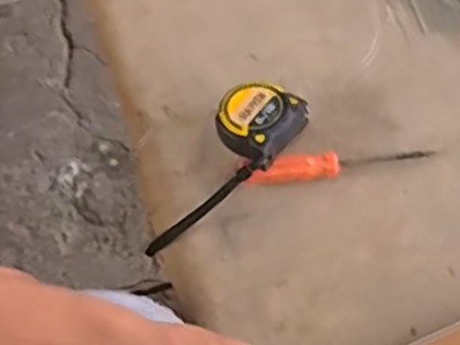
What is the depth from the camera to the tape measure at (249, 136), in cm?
60.7
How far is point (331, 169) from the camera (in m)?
0.599
